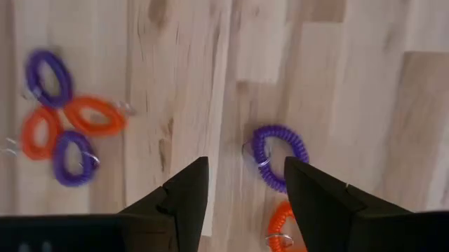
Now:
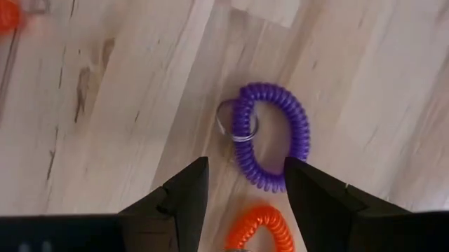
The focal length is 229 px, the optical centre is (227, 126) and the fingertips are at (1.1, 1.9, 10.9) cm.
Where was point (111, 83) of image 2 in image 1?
[177, 144]
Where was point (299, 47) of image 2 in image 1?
[287, 94]
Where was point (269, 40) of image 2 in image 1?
[265, 95]
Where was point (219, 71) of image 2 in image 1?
[238, 122]
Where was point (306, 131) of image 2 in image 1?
[303, 150]
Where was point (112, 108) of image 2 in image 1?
[181, 159]
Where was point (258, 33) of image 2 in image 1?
[257, 93]
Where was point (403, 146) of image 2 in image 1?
[383, 145]
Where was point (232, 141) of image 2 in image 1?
[258, 166]
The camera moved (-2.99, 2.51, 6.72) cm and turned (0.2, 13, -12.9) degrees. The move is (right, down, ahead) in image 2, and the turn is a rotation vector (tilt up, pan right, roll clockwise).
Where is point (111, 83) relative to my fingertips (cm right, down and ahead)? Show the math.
Same point in image 1: (177, 144)
Lens distortion: small
With the camera's turn undone = (177, 144) rotated by (-0.2, -13, 12.9) degrees = (116, 128)
Shift in y = 128 - 83 = 45 px
Pixels from centre = 128 - 126 = 2 px
Depth = (focal length · move down - pixels from centre · move ahead) / shift = (229 · 2.51 - 2 · 6.72) / 45 = (574.79 - 13.44) / 45 = 561.35 / 45 = 12.5 cm
Right of the camera = (x - centre x) · depth / focal length = (111 - 227) · 12.5 / 229 = -6.3 cm
Down from the camera = (y - centre y) · depth / focal length = (83 - 126) · 12.5 / 229 = -2.3 cm
From the fingertips = (right, down, depth) - fingertips = (-6.3, -2.3, 12.5) - (1.1, 1.9, 10.9) = (-7.4, -4.2, 1.6) cm
Between the fingers? no
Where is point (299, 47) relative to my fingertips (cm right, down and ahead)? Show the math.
Same point in image 1: (287, 94)
Lens distortion: small
With the camera's turn undone = (287, 94) rotated by (-0.2, -13, 12.9) degrees = (239, 104)
Shift in x = 239 - 299 = -60 px
Pixels from centre = 239 - 227 = 12 px
Depth = (focal length · move right - pixels from centre · move ahead) / shift = (229 · (-2.99) - 12 · 6.72) / (-60) = (-684.71 - 80.64) / (-60) = -765.35 / (-60) = 12.8 cm
Right of the camera = (x - centre x) · depth / focal length = (299 - 227) · 12.8 / 229 = 4.0 cm
Down from the camera = (y - centre y) · depth / focal length = (47 - 126) · 12.8 / 229 = -4.4 cm
From the fingertips = (right, down, depth) - fingertips = (4.0, -4.4, 12.8) - (1.1, 1.9, 10.9) = (2.9, -6.3, 1.9) cm
Between the fingers? no
